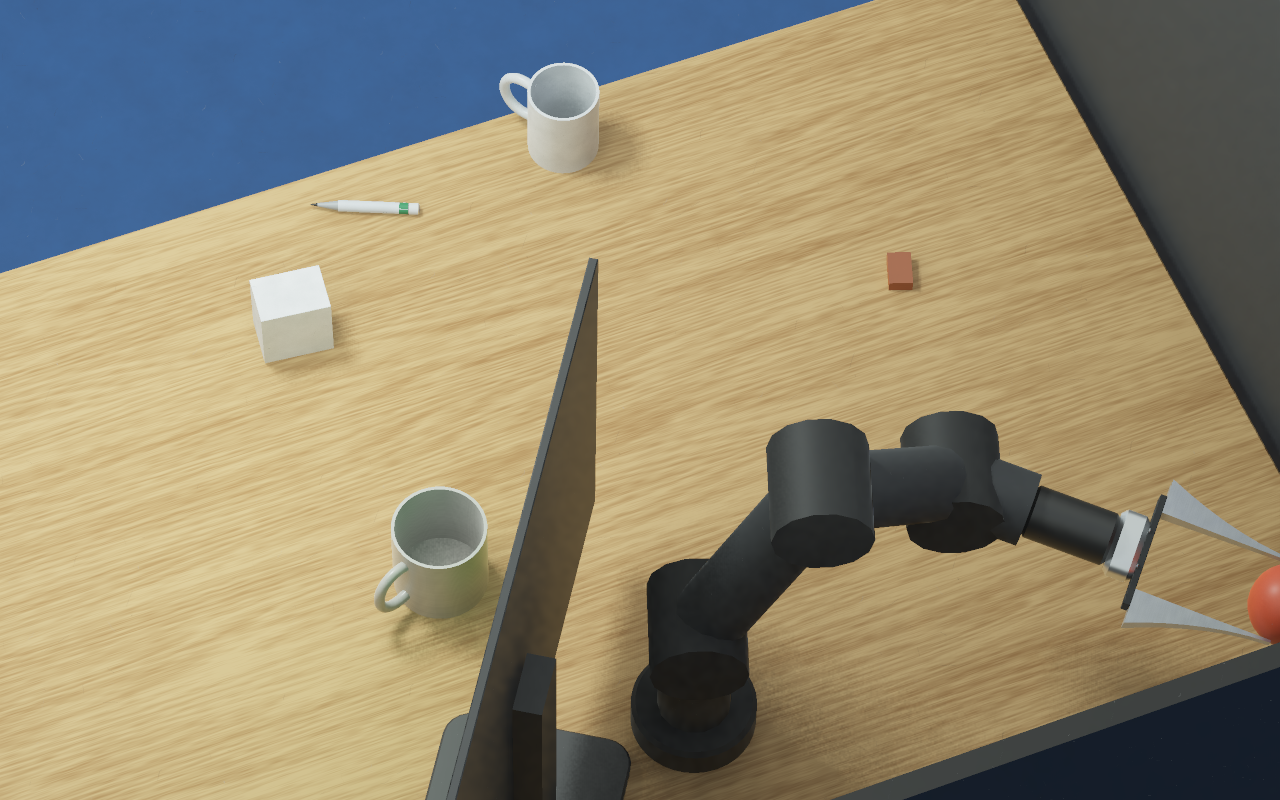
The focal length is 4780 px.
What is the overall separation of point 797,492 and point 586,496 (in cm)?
36.0

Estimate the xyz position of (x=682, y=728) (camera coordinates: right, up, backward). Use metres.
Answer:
(0.037, -0.289, -4.209)

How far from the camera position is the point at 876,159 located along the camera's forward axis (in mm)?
4595

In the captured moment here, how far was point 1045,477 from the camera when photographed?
173.31 inches

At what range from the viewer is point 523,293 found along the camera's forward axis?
450.5cm

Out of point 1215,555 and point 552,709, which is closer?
point 552,709

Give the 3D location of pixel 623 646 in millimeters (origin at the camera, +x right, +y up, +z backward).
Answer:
(-15, -222, -4298)

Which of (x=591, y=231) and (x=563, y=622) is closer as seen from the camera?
(x=563, y=622)

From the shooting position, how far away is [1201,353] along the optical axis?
14.696ft

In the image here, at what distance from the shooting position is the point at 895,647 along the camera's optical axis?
4.30 meters

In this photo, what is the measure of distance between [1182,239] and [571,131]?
0.59 meters

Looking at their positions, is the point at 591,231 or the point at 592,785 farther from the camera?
the point at 591,231

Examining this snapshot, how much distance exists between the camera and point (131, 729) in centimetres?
424.4

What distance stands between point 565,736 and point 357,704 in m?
0.19

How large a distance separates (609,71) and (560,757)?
1654 mm

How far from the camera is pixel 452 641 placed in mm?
4298

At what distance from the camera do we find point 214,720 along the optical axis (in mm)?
4250
